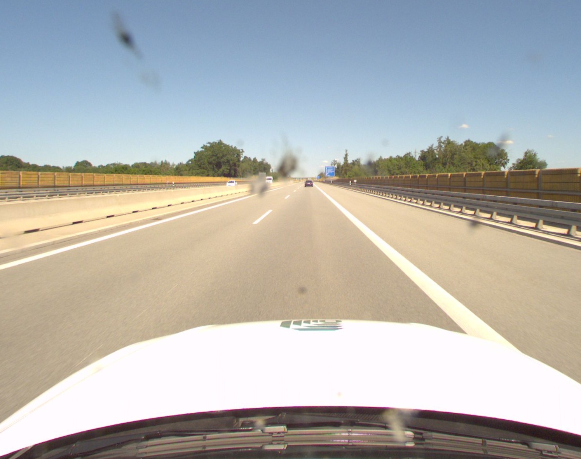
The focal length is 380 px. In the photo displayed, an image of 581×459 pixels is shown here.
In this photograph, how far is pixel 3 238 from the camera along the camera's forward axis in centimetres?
951

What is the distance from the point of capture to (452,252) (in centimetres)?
771

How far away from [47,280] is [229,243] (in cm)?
391

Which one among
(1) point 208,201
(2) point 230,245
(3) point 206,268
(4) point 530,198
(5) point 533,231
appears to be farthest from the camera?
(1) point 208,201

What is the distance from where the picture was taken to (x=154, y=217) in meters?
15.7

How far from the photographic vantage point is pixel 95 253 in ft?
27.7

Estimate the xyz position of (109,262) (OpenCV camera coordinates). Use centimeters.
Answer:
(-342, 58, 748)

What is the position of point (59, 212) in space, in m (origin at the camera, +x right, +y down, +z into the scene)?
(-6.97, -0.55, 11.79)

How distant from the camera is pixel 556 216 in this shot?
937cm

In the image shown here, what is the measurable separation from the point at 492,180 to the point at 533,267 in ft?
34.2

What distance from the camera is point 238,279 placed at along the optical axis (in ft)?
19.6

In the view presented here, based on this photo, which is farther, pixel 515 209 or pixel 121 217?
pixel 121 217

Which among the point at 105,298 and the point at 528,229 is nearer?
the point at 105,298

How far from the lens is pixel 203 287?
5657 mm

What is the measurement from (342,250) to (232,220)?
23.6ft

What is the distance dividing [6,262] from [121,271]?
2.72 m

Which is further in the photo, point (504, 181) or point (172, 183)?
point (172, 183)

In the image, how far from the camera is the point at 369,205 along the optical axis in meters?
21.4

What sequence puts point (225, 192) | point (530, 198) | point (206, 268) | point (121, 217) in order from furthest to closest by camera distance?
point (225, 192) → point (121, 217) → point (530, 198) → point (206, 268)

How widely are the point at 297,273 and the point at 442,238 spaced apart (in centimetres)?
494

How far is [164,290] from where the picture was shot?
549 centimetres

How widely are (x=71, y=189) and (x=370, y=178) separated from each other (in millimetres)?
32290

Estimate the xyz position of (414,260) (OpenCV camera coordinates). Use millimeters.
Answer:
(2287, 554, 6938)
